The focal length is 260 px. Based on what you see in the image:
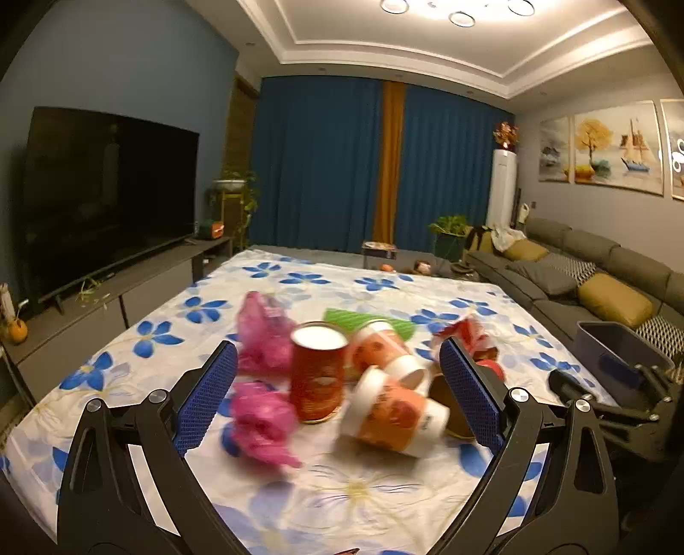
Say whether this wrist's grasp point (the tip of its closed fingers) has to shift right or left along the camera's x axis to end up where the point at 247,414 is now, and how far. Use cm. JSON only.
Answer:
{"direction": "left", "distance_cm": 7.0}

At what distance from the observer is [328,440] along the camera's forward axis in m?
0.206

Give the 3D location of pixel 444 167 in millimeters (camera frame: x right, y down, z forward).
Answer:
(1398, -1387, 3061)

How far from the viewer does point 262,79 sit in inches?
110.69

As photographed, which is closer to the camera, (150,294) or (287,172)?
(150,294)

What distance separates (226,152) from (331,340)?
295.4 cm

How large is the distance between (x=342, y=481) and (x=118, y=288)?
1.322 metres

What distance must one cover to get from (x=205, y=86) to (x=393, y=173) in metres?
2.434

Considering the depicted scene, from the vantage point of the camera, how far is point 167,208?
1.481 metres

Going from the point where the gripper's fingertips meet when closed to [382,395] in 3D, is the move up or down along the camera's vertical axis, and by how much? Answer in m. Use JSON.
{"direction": "down", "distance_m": 0.066}

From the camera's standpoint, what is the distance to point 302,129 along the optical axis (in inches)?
119.18

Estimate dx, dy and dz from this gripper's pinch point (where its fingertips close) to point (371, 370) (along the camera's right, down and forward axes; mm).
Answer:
(28, 51, 83)

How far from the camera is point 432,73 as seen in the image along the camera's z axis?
2.330 meters

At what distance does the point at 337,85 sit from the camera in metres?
2.818

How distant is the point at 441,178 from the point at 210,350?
136.31 inches

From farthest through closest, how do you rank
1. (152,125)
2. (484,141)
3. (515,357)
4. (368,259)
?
(484,141)
(368,259)
(152,125)
(515,357)

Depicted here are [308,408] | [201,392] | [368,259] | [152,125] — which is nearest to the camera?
[201,392]

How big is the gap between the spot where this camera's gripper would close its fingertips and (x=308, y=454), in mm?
141

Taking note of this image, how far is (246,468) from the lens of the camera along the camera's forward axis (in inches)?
6.37

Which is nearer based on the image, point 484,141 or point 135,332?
point 135,332

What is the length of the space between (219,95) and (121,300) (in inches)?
86.50

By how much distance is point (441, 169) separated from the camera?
307.4 cm

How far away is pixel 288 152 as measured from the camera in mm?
3128

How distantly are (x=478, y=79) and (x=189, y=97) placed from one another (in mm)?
3243

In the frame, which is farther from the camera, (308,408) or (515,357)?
(515,357)

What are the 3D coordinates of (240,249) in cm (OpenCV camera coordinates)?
(-96.5, -21.8, 243.1)

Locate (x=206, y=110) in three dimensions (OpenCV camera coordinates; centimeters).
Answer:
(-122.6, -149.9, 184.8)
